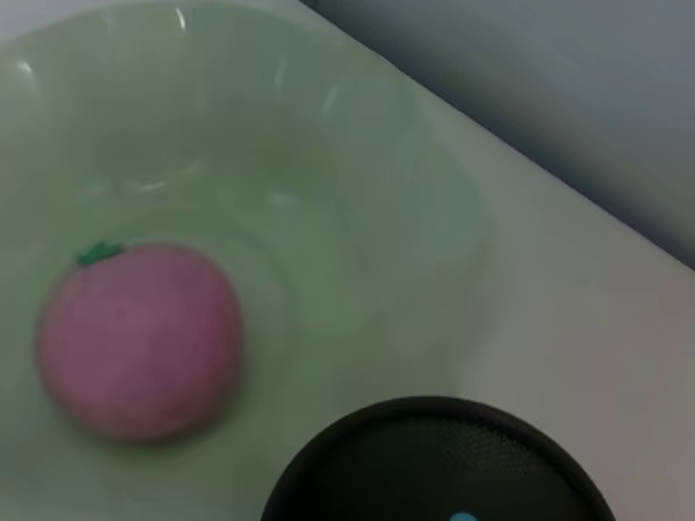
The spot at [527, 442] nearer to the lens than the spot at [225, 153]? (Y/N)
Y.

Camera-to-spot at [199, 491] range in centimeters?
~37.4 cm.

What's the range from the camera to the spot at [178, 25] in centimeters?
~41.6 cm.

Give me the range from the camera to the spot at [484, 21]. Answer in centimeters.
~43.2 cm.

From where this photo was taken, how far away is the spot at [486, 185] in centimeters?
~43.7 cm.

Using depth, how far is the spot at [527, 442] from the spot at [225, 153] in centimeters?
~20.1 cm.

